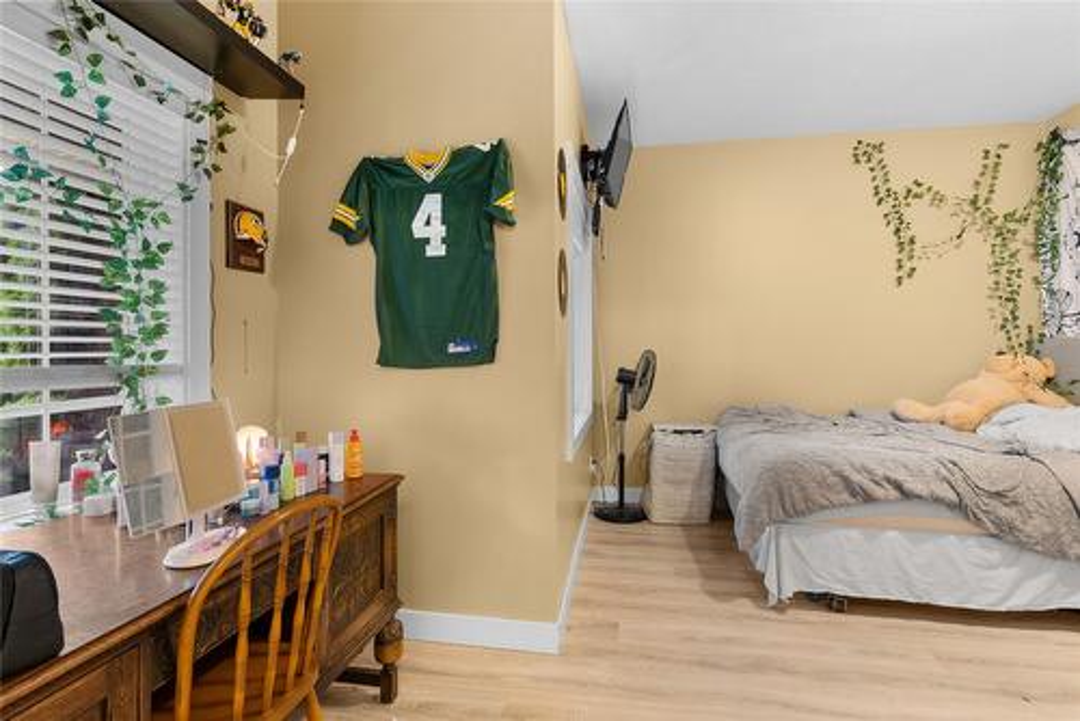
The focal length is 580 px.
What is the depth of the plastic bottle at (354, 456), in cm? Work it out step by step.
Opposite edges: (354, 428), (354, 479)
True span ≈ 18.6 cm
Span in the image = 479 - 428 = 51 px
Depth = focal length × true span / span in the image = 580 × 18.6 / 51 = 211.5 cm
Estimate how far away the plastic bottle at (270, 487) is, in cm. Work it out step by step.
Opposite edges: (271, 464), (270, 511)
True span ≈ 14.3 cm
Span in the image = √((271 - 270)² + (511 - 464)²) = 47 px
Depth = focal length × true span / span in the image = 580 × 14.3 / 47 = 176.5 cm
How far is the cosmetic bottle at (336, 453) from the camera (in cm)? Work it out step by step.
Opposite edges: (336, 431), (336, 482)
True span ≈ 18.5 cm
Span in the image = 482 - 431 = 51 px
Depth = focal length × true span / span in the image = 580 × 18.5 / 51 = 210.4 cm
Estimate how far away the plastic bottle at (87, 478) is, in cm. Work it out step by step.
Opposite edges: (78, 451), (78, 505)
True span ≈ 15.2 cm
Span in the image = 505 - 451 = 54 px
Depth = focal length × true span / span in the image = 580 × 15.2 / 54 = 163.3 cm
